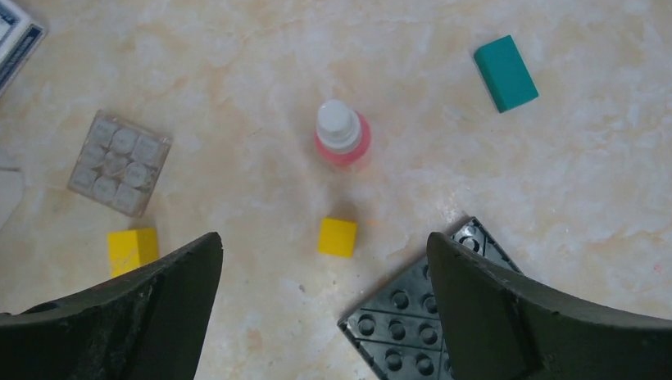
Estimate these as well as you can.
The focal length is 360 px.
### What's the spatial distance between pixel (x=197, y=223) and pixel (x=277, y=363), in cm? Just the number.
12.7

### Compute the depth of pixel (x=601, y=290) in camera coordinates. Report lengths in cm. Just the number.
25.5

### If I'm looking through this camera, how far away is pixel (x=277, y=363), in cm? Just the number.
27.6

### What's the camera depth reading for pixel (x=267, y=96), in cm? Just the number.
28.4

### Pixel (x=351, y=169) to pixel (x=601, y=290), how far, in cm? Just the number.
20.1

